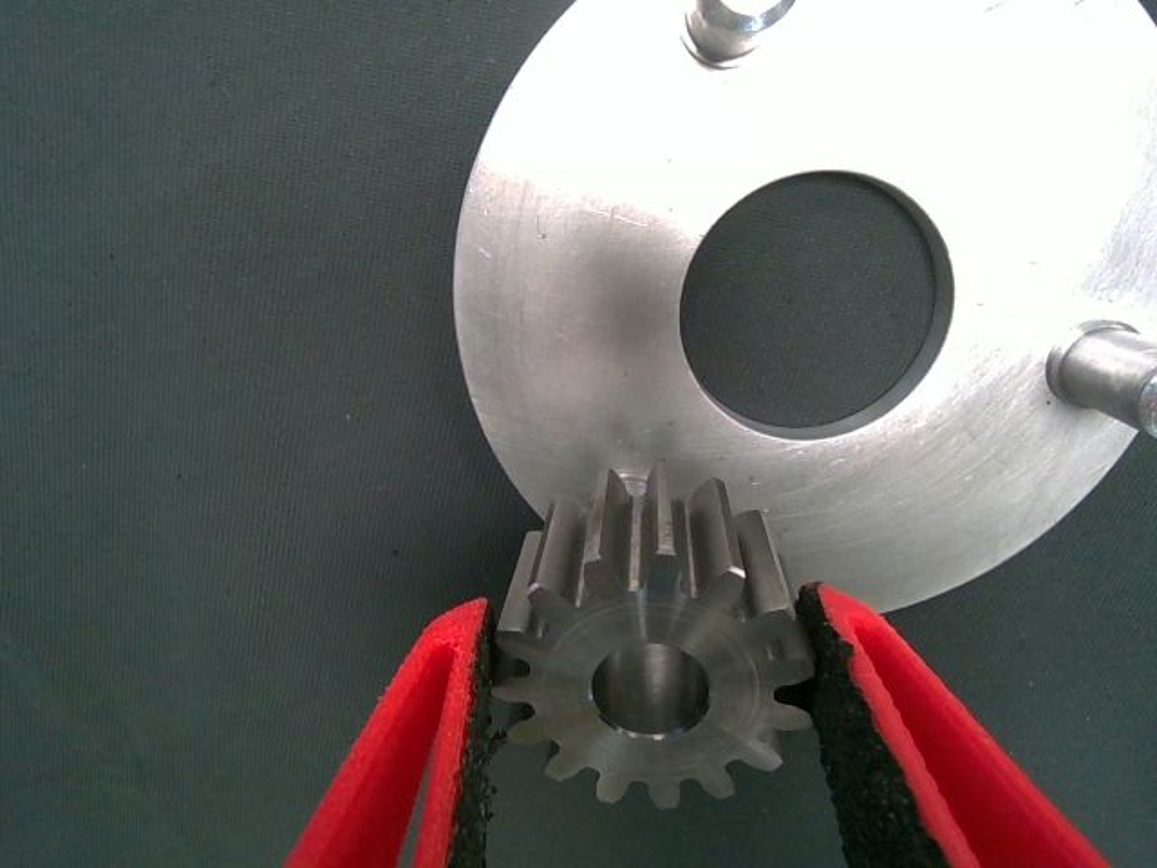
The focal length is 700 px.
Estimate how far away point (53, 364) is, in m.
0.15
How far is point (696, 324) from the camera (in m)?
0.14
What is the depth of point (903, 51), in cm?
11.3
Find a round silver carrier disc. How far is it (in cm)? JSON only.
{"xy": [1002, 118], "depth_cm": 11.5}
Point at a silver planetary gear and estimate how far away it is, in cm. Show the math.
Pixel: (653, 637)
Opposite edges: (596, 493), (686, 778)
Size in pixels = sqrt((686 - 596)^2 + (778 - 493)^2) = 299 px
Real size: about 4.1 cm
Distance = focal length * real size / size in pixels = 700 * 4.1 / 299 = 9.6 cm
